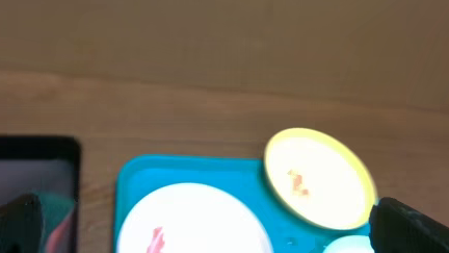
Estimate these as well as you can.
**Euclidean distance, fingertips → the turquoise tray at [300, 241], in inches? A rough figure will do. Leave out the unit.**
17

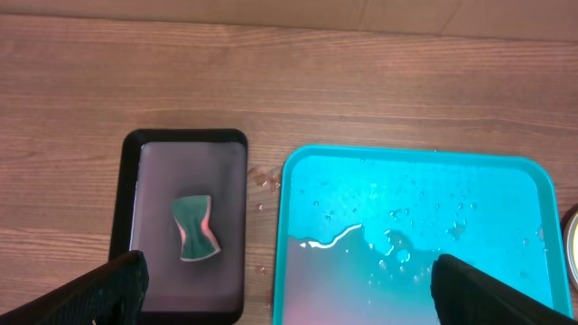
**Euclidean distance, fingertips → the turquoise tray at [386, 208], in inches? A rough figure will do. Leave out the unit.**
15

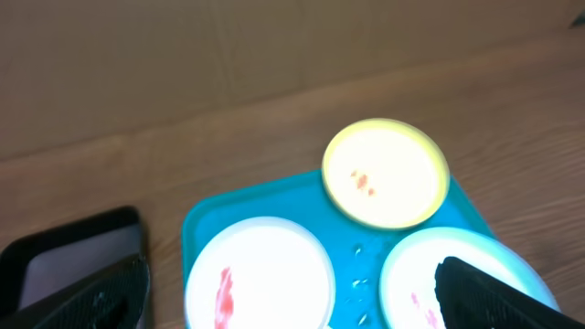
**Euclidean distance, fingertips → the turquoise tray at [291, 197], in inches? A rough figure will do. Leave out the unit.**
15

